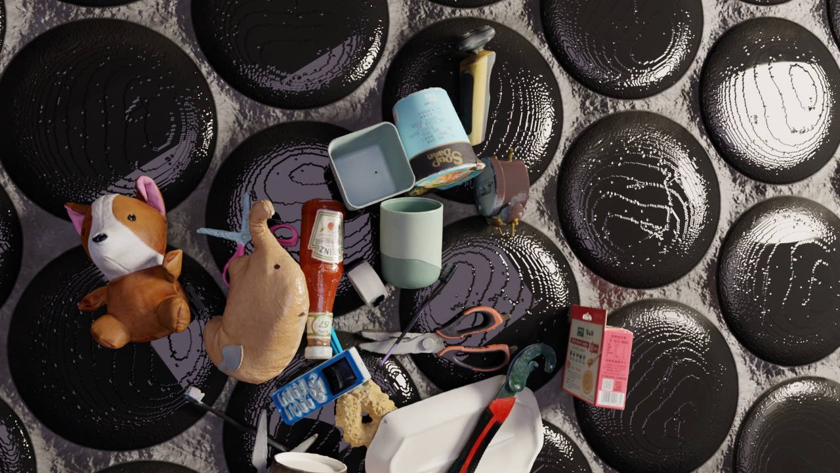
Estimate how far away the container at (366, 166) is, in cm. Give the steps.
Opposite edges: (335, 179), (405, 153)
True size across the view ≈ 9.9 cm
Size in the image = √((405 - 335)² + (179 - 153)²) = 75 px
Focal length ≈ 600 px
Depth = focal length × true size / size in the image = 600 × 9.9 / 75 = 79.2 cm
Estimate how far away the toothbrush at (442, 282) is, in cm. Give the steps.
Opposite edges: (450, 264), (382, 364)
True size across the view ≈ 16.7 cm
Size in the image = √((450 - 382)² + (364 - 264)²) = 121 px
Depth = focal length × true size / size in the image = 600 × 16.7 / 121 = 82.8 cm
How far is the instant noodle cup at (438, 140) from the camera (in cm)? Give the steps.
Opposite edges: (427, 88), (450, 188)
True size across the view ≈ 13.8 cm
Size in the image = √((450 - 427)² + (188 - 88)²) = 103 px
Depth = focal length × true size / size in the image = 600 × 13.8 / 103 = 80.4 cm
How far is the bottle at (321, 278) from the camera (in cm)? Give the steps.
Opposite edges: (321, 198), (321, 359)
True size across the view ≈ 20.9 cm
Size in the image = 359 - 198 = 161 px
Depth = focal length × true size / size in the image = 600 × 20.9 / 161 = 77.9 cm
